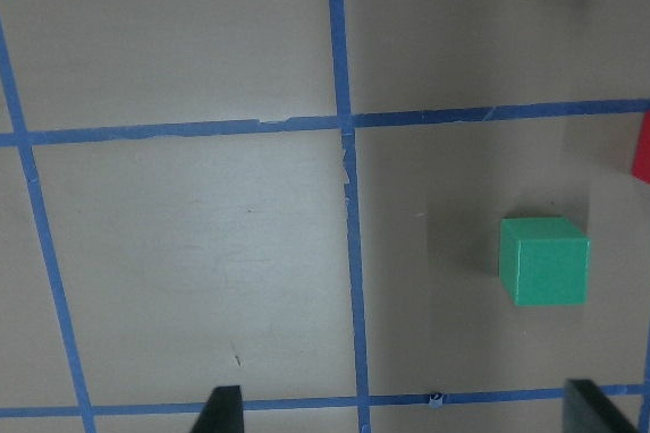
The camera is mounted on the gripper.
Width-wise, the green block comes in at 6.4 cm.
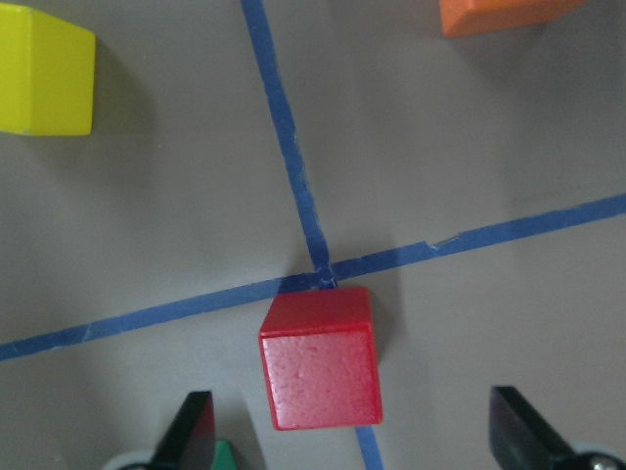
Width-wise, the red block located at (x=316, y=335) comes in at 4.9 cm.
